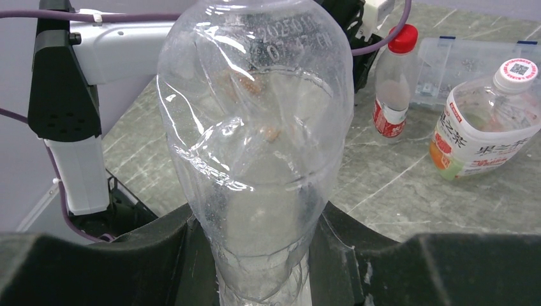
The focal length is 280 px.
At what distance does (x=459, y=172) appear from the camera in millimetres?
400

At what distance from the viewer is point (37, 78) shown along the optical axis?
259 millimetres

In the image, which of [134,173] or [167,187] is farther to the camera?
[134,173]

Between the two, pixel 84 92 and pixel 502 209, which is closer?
pixel 84 92

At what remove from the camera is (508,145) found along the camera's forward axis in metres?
0.316

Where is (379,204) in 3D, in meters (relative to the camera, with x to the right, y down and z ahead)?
(0.175, 0.089, 0.464)

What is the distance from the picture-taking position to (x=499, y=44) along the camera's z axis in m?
0.471

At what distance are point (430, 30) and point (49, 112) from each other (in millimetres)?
667

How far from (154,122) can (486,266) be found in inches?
30.11

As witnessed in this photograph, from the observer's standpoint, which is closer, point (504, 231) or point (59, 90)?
point (59, 90)

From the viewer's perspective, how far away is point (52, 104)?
0.933 ft

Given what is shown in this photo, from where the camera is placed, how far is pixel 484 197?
42.2 centimetres

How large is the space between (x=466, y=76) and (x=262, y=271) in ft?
1.819

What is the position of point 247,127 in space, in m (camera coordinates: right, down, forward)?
(-0.006, -0.005, 0.062)

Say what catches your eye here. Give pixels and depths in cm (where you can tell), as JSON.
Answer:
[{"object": "white-labelled bottle", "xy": [478, 130], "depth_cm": 30.4}, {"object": "clear empty bottle", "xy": [255, 127]}]

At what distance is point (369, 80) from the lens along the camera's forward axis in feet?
1.872

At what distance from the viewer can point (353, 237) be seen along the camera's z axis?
0.074 m

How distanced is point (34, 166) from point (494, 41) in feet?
3.457
